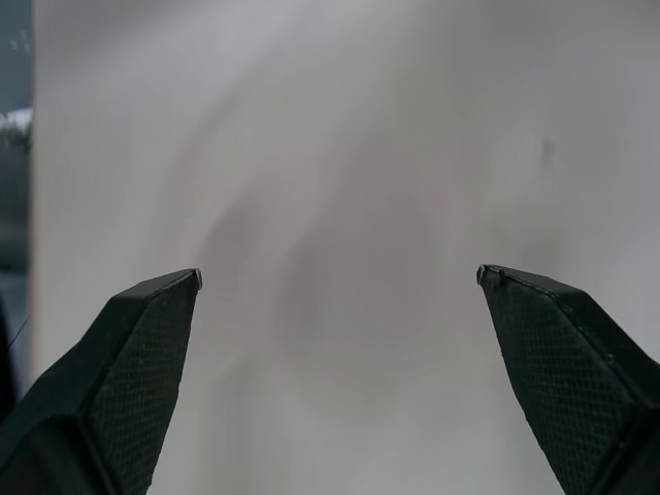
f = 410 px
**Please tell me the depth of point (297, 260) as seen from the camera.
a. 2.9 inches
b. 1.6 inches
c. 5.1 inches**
c

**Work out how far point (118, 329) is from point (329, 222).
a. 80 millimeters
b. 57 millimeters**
a

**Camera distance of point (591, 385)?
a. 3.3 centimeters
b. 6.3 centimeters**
b

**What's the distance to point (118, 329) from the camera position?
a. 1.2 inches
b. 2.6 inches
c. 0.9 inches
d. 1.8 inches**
b

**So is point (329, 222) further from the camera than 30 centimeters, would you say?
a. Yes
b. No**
b

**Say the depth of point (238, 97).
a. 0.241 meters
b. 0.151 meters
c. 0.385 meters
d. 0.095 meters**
b

